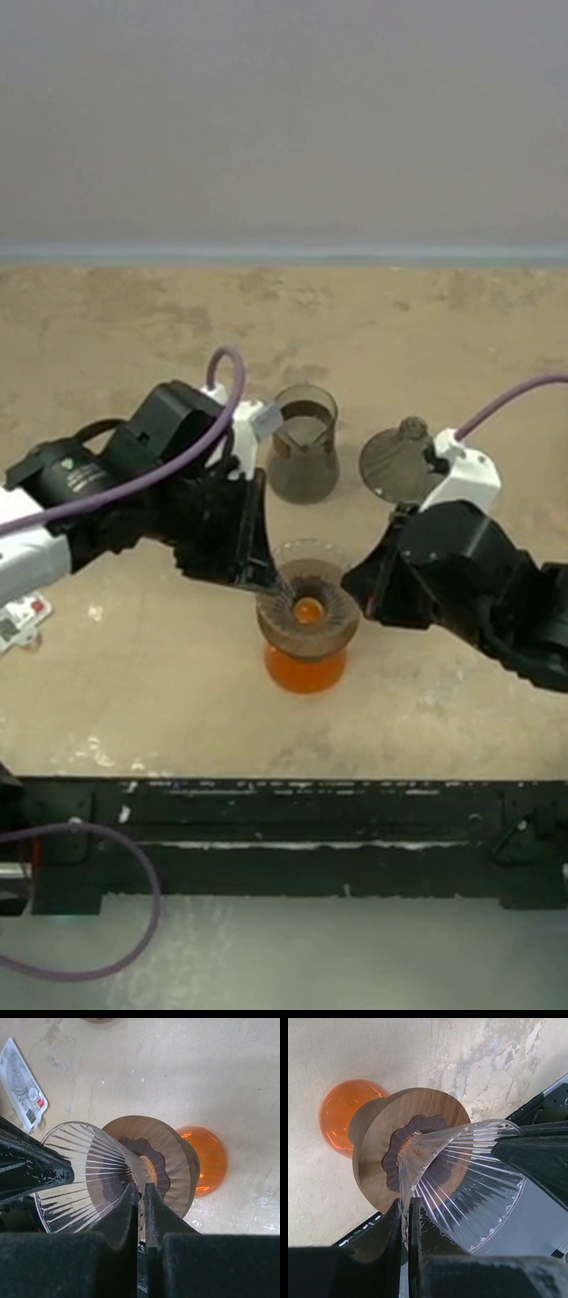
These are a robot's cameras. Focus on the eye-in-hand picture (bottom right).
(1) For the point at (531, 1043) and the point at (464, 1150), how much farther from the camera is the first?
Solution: 23.0 centimetres.
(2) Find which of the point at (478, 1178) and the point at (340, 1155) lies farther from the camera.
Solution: The point at (340, 1155).
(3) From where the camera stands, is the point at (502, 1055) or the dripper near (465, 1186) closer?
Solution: The dripper near (465, 1186).
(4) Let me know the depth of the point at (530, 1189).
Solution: 55.0 centimetres.
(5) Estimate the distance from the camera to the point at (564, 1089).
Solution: 49.5 centimetres.
